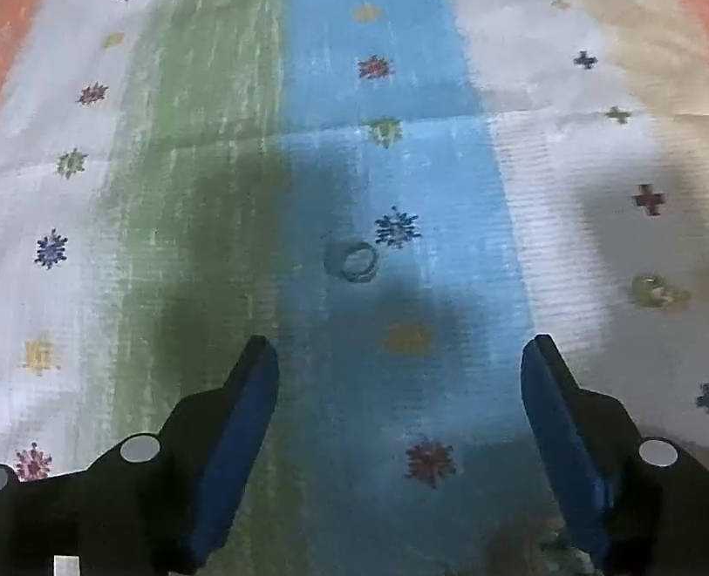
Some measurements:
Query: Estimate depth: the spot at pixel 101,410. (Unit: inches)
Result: Depth: 9.0 in.
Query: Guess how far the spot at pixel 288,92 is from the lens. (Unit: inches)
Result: About 11.9 in from the camera.
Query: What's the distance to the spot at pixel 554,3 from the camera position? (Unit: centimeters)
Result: It's roughly 32.8 cm from the lens.
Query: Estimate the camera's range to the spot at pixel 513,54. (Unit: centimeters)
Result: Its depth is about 30.8 cm.
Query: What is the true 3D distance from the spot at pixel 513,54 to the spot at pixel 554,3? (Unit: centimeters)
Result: roughly 7.4 cm
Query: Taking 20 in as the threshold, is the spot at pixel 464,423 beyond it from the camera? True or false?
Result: false
